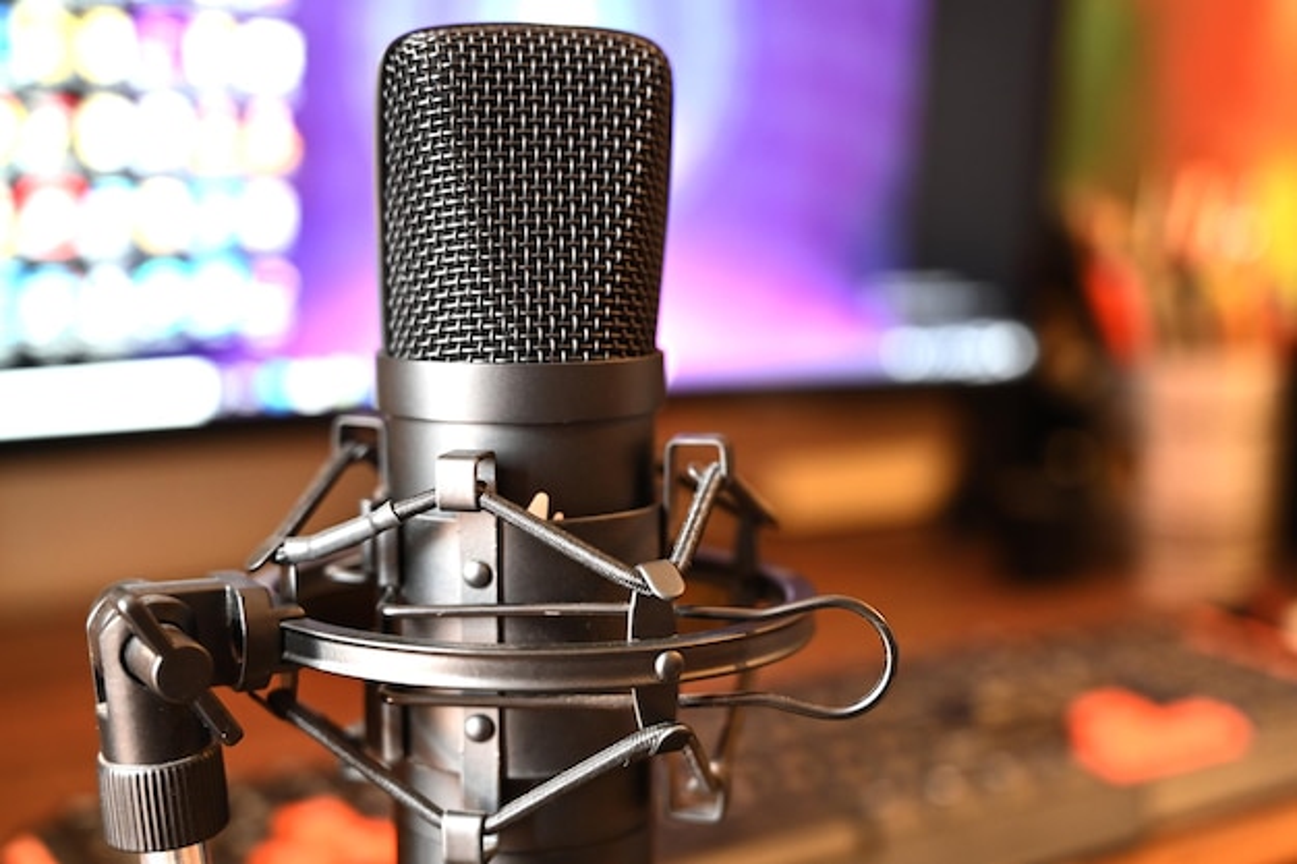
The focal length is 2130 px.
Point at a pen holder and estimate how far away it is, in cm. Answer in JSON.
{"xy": [1206, 475], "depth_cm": 79.8}
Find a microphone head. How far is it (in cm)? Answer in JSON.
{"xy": [521, 195], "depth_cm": 38.1}
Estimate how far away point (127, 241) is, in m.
0.646
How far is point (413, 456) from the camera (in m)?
0.388
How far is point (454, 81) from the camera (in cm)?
38.0
